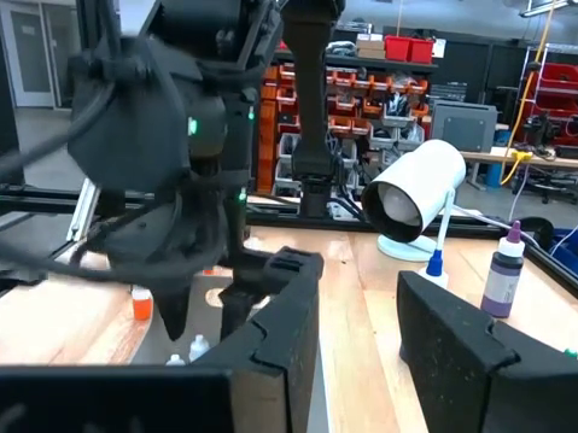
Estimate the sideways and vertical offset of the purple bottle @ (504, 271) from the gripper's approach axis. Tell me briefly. You'd move 194 millimetres to the right and 153 millimetres down.
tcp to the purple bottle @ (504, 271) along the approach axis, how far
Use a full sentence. The approach-axis offset between the TCP and the purple bottle @ (504, 271) is 291 millimetres.
